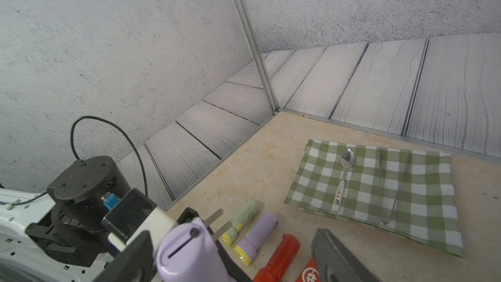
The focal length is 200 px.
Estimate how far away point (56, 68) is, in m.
0.526
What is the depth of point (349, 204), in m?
0.462
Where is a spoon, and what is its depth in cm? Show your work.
Location: (349, 157)
Edge pixels: (337, 208), (350, 149)
Size in the image = sqrt((350 - 337)**2 + (208 - 149)**2) = 60 px
Real size ~ 15.6 cm
Distance from the camera = focal length * real size / size in the image = 200 * 15.6 / 60 = 52.0 cm
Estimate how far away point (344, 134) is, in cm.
64.0
